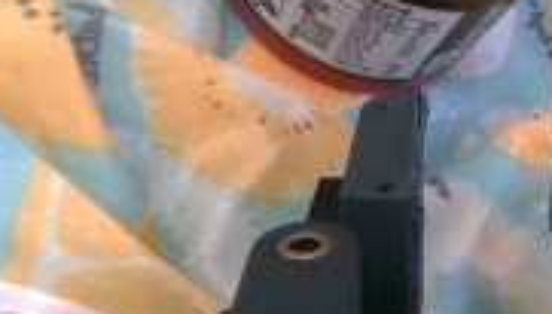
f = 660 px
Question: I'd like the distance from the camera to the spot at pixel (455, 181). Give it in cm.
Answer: 11.9 centimeters.

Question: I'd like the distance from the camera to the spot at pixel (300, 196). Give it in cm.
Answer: 11.6 centimeters.

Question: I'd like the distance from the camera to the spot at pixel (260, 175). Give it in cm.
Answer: 11.6 centimeters.

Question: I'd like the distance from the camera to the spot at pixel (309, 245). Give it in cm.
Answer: 7.3 centimeters.

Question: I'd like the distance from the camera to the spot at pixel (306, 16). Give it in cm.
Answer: 12.8 centimeters.

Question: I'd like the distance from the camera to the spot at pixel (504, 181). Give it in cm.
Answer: 12.2 centimeters.

